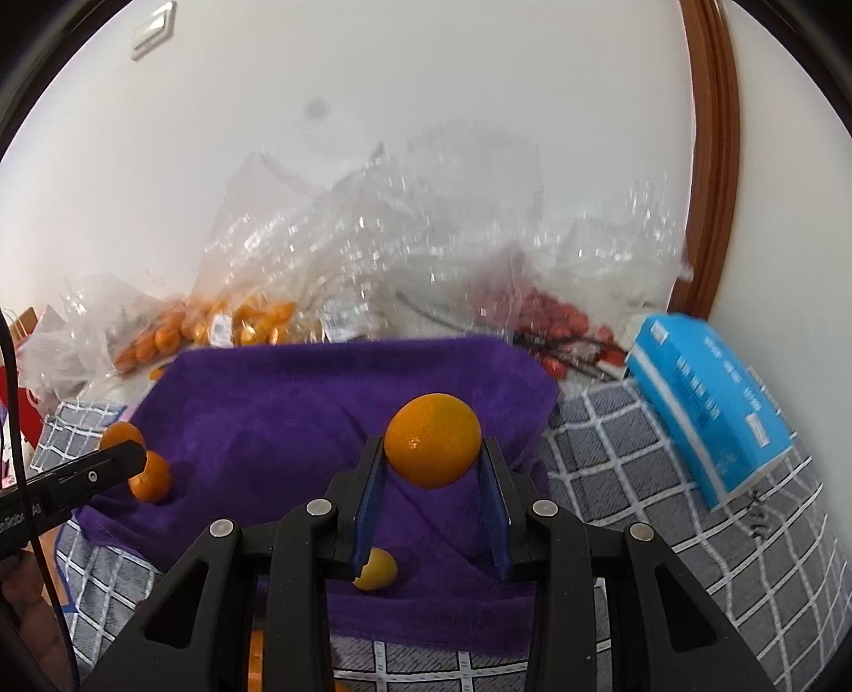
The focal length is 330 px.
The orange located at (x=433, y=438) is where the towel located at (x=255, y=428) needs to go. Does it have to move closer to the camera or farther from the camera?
Closer
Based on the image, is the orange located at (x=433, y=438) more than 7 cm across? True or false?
False
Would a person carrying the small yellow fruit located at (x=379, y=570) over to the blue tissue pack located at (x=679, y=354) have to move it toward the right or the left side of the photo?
Right
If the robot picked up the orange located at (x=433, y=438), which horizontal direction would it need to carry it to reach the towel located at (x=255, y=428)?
Left
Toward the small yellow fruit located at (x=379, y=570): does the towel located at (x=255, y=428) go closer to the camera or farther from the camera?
Closer
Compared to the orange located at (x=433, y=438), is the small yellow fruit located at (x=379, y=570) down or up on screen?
Down
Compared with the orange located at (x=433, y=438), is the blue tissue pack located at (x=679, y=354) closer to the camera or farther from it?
Farther
